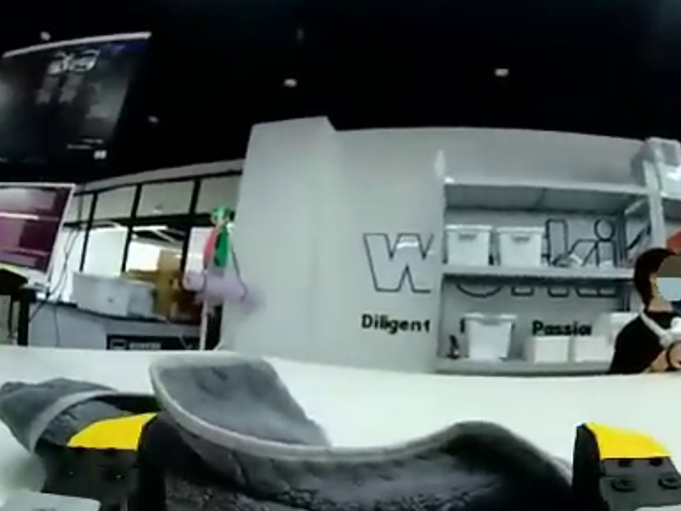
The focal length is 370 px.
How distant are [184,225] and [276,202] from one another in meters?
1.767

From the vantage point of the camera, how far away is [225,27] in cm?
237.7

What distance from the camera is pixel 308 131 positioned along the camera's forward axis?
3.239 m

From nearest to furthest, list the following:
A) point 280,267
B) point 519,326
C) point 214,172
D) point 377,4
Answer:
point 377,4, point 519,326, point 280,267, point 214,172

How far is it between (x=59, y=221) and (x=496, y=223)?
272.2 centimetres

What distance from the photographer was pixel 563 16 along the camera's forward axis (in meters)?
1.743

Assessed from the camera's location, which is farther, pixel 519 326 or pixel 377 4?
pixel 519 326

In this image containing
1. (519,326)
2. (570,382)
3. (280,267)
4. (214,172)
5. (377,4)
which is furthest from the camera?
(214,172)

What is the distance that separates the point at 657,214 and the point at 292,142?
2958 millimetres

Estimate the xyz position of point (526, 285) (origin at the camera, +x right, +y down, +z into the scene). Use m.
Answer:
(1.387, 0.226, 2.562)

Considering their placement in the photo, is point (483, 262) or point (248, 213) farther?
point (248, 213)

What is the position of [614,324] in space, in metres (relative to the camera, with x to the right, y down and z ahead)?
(1.683, 0.428, 1.836)

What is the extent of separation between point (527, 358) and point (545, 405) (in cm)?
177.4

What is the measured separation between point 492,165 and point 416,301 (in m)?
1.284

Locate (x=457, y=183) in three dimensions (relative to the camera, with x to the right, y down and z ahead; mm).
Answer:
(733, -460, 2258)

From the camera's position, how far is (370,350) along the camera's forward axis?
2.788 metres

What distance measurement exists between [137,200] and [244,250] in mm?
2634

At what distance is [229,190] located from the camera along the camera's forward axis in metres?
4.190

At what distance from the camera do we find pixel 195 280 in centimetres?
235.8

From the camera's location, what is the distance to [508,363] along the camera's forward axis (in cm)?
198.4

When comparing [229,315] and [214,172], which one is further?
[214,172]

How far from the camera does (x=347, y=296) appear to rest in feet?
9.569

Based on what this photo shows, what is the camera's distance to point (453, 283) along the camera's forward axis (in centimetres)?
270.6
